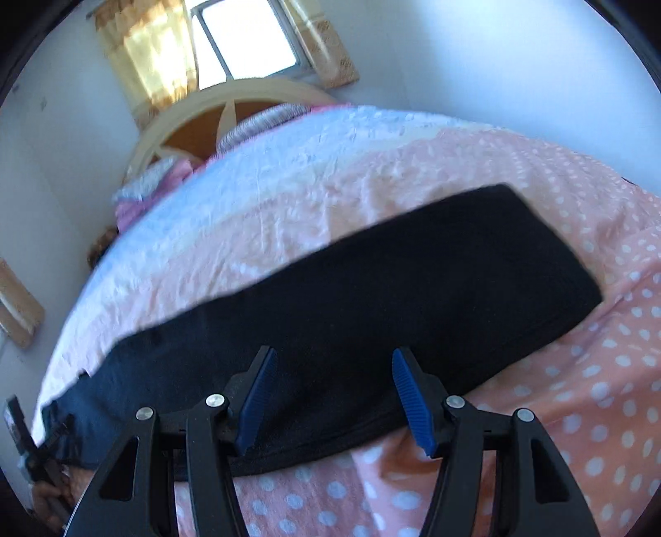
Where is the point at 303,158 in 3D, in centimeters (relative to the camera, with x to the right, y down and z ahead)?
(-6.6, -28.0, 51.6)

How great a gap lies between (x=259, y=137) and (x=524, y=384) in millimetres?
1440

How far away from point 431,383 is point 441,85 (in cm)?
182.5

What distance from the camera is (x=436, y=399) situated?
7.3cm

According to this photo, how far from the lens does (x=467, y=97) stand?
1027 mm

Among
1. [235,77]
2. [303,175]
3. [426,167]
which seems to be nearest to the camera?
[426,167]

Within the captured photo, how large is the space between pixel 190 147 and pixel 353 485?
6.373 feet

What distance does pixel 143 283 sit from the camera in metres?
0.400

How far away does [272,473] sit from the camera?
117 millimetres

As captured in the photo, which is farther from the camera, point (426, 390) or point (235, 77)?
point (235, 77)

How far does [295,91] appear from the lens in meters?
1.344

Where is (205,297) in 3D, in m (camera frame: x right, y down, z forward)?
(-0.135, 0.013, 0.246)

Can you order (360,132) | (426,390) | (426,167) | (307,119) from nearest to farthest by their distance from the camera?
1. (426,390)
2. (426,167)
3. (360,132)
4. (307,119)

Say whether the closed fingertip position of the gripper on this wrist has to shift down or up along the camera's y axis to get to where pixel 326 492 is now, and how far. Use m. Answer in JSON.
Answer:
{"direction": "down", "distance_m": 0.075}

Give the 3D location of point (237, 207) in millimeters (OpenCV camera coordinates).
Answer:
(-179, -144, 439)

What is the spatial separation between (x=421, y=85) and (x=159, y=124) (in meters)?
1.856

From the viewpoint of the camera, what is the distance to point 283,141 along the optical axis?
0.789 meters

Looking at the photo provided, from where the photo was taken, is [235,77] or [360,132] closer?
[360,132]

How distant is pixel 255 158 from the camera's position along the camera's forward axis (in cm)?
73.0

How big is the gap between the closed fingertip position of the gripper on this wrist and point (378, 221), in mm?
138

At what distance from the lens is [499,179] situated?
0.214 m

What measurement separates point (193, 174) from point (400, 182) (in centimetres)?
135.4

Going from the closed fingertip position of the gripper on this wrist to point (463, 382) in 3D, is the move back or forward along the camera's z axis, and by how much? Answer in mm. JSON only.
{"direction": "back", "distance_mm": 23}

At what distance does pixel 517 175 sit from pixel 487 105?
1290mm

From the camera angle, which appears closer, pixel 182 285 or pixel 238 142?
pixel 182 285

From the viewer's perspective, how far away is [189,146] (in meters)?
1.373

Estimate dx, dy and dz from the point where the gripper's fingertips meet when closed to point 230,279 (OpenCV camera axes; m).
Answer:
(-0.107, -0.042, 0.121)
